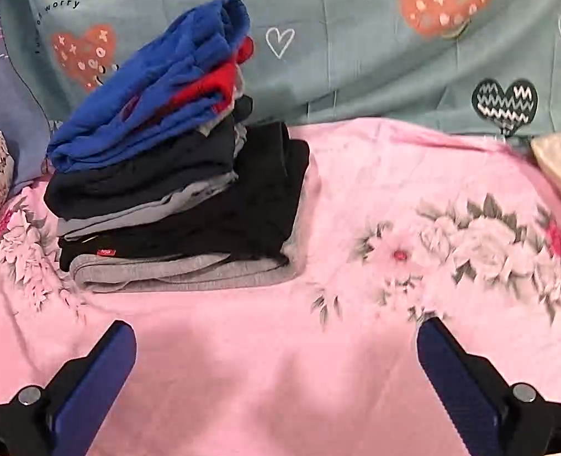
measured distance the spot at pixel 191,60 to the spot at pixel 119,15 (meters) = 0.300
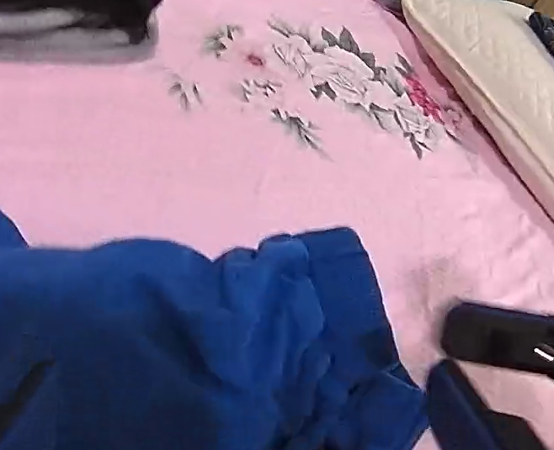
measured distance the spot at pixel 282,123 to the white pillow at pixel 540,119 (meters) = 0.366
